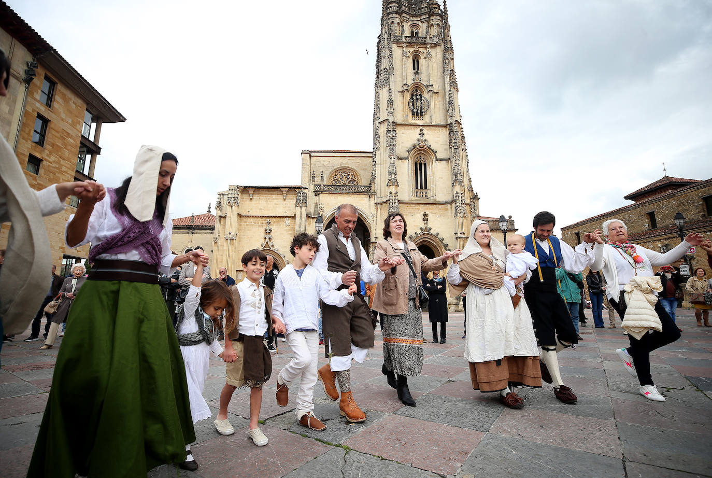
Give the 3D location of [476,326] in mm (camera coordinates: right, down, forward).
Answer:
(1242, 906, 3465)

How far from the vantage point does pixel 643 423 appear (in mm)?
2674

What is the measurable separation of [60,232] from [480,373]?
19577 millimetres

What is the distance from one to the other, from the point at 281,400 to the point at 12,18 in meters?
18.8

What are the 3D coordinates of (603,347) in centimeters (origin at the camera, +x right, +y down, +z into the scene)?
(482, 212, 655)

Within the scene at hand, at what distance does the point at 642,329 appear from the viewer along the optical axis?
3.36 meters

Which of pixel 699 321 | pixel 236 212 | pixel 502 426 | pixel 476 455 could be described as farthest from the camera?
pixel 236 212

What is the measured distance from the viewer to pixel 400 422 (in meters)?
2.81

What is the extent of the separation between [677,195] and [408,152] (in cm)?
1842

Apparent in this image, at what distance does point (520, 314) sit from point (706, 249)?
5.68 feet

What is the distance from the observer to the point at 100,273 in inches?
70.8

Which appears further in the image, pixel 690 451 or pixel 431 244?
pixel 431 244

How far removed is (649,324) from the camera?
130 inches

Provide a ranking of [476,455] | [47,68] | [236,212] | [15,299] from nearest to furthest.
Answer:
[15,299] < [476,455] < [47,68] < [236,212]

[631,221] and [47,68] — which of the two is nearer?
[47,68]

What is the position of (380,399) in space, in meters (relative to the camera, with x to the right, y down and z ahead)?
(0.25, 1.69, 3.54)

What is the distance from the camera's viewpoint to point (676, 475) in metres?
1.89

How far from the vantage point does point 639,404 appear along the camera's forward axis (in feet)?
10.4

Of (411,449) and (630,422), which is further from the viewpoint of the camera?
(630,422)

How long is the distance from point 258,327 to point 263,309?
0.15 m

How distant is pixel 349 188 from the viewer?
2506cm

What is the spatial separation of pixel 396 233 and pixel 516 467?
2333 mm

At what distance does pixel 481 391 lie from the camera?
3.23m
